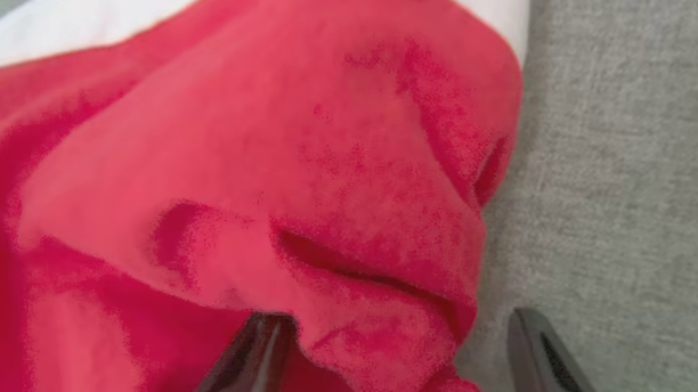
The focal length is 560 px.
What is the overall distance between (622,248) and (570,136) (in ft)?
0.079

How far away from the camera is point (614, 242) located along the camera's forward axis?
0.098 metres

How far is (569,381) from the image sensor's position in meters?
0.082

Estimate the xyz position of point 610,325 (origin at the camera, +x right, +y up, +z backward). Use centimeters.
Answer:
(4.7, -2.3, -9.5)

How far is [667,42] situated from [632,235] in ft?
0.121

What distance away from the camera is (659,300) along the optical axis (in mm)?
92

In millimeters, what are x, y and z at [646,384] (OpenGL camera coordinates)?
(51, -32, -90)

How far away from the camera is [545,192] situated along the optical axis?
107 mm

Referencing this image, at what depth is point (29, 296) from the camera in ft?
0.394

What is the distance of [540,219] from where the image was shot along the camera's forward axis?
10.6 centimetres

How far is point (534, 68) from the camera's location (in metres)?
0.114

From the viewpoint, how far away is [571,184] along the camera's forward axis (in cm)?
10.4

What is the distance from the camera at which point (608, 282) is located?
9.7 centimetres

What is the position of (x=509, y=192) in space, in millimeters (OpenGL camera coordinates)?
(32, 1, -111)
